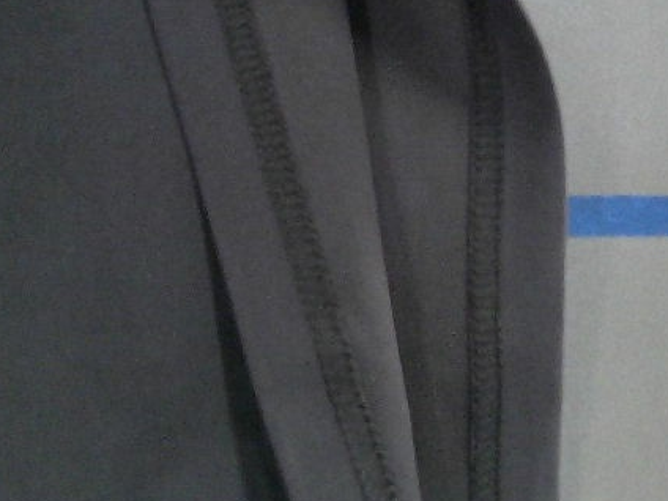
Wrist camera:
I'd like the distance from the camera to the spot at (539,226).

Looking through the camera, the spot at (539,226) is about 6.5 in away.

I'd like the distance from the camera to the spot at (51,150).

Looking through the camera, the spot at (51,150) is about 6.0 in away.

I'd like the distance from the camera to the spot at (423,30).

Looking through the camera, the spot at (423,30) is about 6.3 in away.

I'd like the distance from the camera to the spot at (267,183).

Looking through the camera, the spot at (267,183) is about 6.1 in away.

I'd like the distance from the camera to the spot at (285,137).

Looking through the camera, the spot at (285,137) is about 6.1 in away.

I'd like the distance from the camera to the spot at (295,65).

Looking through the camera, the spot at (295,65) is about 6.1 in away.

